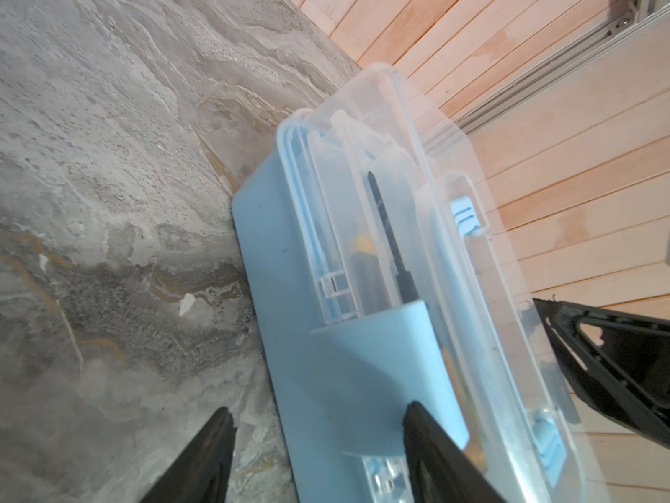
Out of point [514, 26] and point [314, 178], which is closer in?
point [314, 178]

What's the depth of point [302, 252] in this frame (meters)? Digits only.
0.146

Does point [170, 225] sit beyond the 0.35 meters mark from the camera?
no

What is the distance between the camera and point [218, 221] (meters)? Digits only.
0.186

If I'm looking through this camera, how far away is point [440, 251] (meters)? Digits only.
0.121

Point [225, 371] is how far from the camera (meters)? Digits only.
0.157

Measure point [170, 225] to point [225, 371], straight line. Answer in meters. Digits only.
0.086

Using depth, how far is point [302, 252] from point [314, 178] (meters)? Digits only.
0.036

